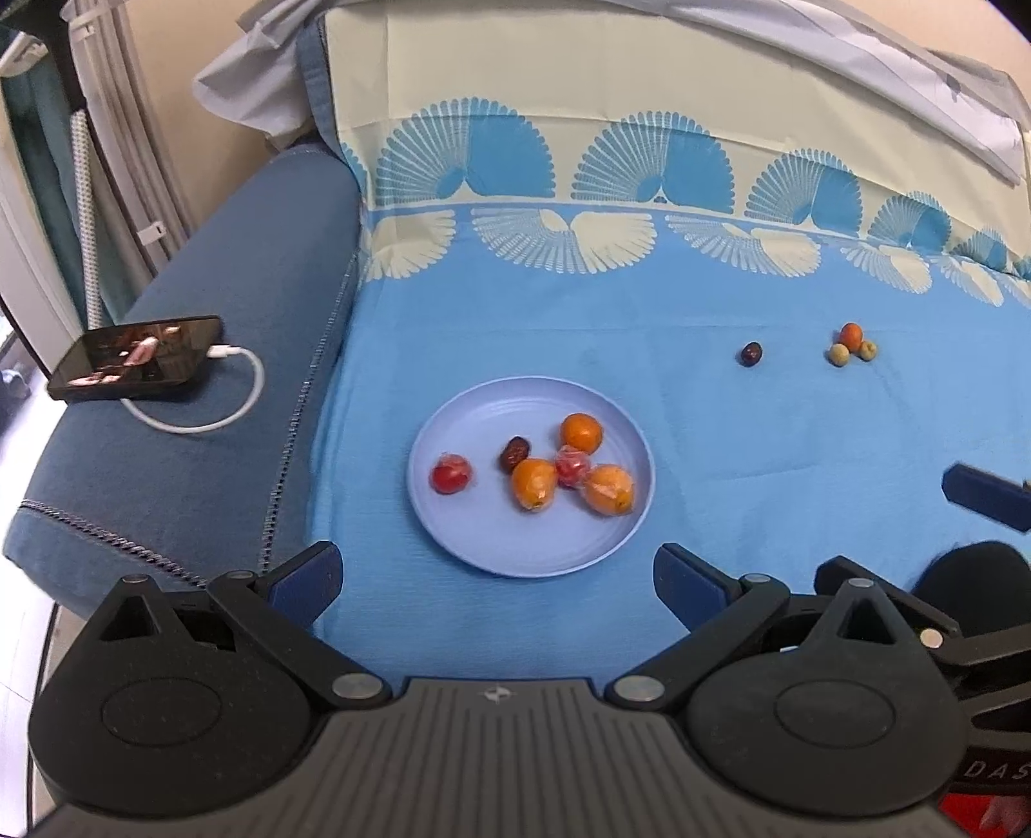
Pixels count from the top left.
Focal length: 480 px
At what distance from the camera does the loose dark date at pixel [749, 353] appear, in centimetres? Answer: 47.4 centimetres
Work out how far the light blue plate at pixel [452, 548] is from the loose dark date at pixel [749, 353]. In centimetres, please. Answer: 37.8 centimetres
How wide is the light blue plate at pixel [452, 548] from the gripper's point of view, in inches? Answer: 7.9 inches
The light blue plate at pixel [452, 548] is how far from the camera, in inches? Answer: 13.4 inches
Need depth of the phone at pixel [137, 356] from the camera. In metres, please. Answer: 0.276 metres
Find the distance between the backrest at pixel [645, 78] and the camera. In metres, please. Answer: 0.543 metres
